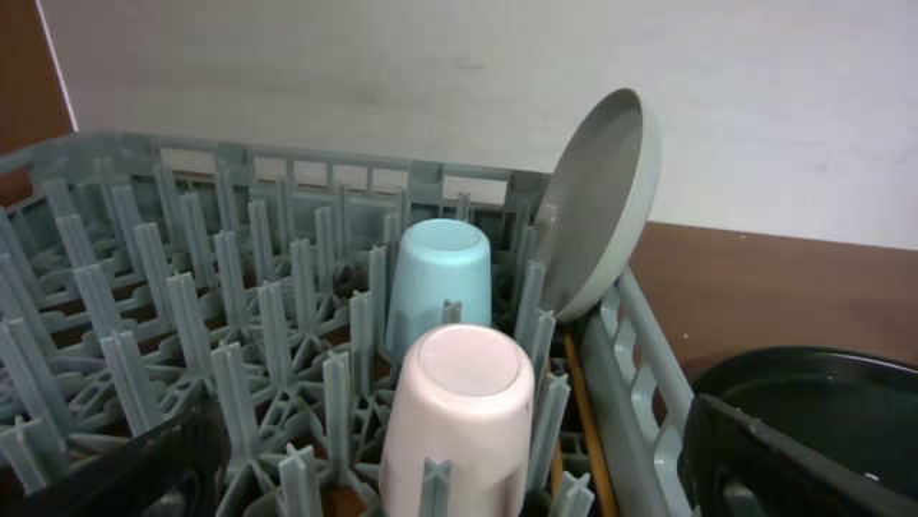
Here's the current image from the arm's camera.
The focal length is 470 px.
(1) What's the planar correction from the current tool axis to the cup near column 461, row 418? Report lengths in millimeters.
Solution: right by 1 mm, then down by 65 mm
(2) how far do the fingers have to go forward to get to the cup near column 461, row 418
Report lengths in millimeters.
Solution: 66 mm
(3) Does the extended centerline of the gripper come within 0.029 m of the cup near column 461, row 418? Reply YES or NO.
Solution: NO
